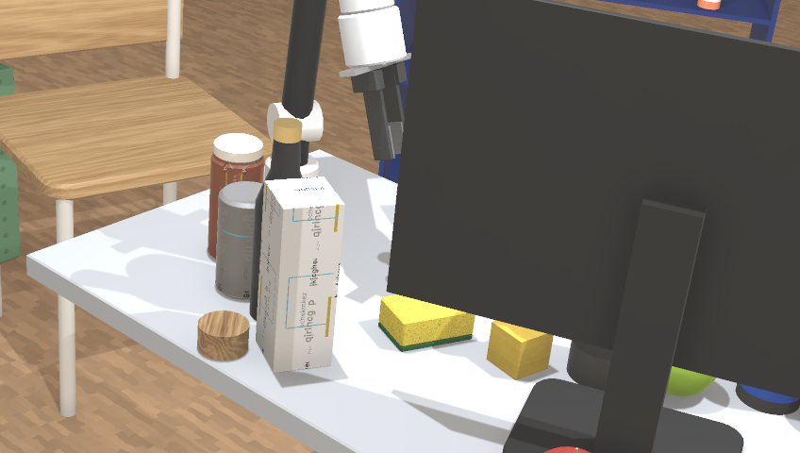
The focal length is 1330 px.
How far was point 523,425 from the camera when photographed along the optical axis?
1.327 metres

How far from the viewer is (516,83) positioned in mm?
1200

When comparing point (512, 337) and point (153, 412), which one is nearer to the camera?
point (512, 337)

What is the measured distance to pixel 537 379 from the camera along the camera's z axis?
1.423 metres

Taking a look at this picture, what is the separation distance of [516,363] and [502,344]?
1.05 inches

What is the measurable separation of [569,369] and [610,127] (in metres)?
0.348

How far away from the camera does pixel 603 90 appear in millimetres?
1175

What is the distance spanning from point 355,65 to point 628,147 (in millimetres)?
368

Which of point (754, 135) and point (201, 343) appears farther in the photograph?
point (201, 343)

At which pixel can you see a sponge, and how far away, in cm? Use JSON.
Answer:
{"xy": [422, 323], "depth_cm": 144.0}

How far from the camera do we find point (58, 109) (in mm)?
2460

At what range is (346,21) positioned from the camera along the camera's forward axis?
1.425 m

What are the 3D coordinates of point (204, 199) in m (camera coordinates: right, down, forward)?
(-0.256, -0.035, 1.735)

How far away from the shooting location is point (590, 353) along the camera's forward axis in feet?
4.594

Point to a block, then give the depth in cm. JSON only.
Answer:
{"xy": [518, 349], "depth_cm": 140.3}

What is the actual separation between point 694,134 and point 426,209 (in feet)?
0.882

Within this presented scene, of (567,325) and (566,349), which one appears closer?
(567,325)

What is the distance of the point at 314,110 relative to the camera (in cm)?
174.8

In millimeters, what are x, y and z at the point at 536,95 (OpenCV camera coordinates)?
(123, -118, 1199)
